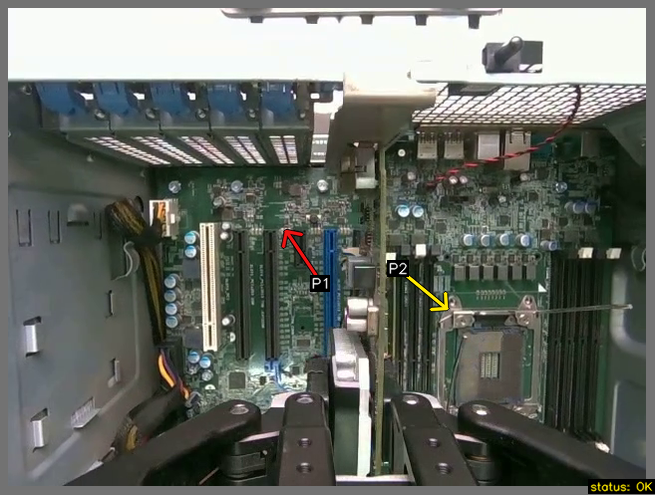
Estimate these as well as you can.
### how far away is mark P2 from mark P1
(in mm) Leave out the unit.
126

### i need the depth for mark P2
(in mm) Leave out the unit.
280

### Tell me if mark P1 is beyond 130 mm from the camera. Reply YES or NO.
YES

